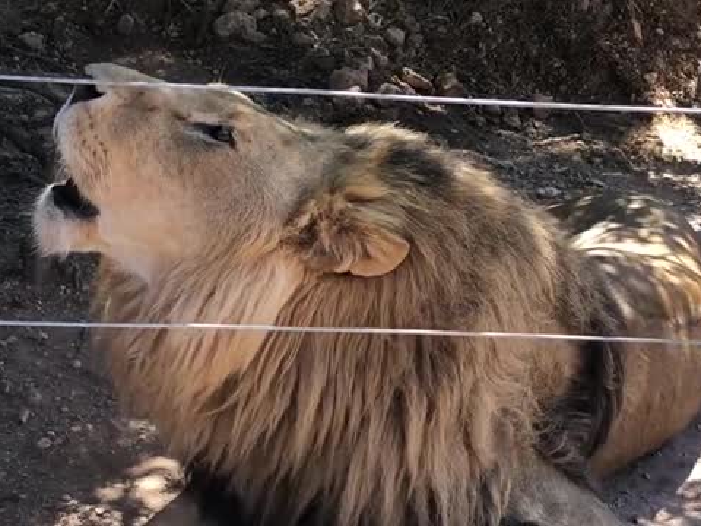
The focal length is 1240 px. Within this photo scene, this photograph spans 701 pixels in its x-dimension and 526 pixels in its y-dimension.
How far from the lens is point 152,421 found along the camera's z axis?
232 cm

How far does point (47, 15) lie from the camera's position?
17.1 ft

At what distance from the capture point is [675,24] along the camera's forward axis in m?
6.01

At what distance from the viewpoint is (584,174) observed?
515 centimetres

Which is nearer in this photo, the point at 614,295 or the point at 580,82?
the point at 614,295

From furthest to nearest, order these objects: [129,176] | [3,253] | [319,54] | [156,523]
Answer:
[319,54] > [3,253] > [156,523] > [129,176]

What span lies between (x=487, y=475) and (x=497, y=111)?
3.37 m

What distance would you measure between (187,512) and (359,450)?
507 mm

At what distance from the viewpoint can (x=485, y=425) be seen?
2.23 meters

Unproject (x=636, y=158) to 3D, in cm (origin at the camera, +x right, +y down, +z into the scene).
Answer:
(126, -46, 545)

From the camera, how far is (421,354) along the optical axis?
2.14 metres

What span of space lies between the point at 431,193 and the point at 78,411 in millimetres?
1467

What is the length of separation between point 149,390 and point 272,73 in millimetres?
3155

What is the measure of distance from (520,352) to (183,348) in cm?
62

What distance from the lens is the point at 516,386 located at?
90.0 inches

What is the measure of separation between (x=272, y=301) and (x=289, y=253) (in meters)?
0.09

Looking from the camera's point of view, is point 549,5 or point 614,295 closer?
point 614,295

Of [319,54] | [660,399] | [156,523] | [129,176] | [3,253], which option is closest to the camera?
[129,176]

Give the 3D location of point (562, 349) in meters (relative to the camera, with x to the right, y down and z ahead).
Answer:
(0.43, 0.17, 2.48)

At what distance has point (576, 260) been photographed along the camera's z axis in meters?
2.60

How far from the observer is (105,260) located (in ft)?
7.57

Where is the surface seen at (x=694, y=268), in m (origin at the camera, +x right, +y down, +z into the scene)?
(0.95, 0.01, 3.40)

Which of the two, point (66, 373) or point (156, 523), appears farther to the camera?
point (66, 373)
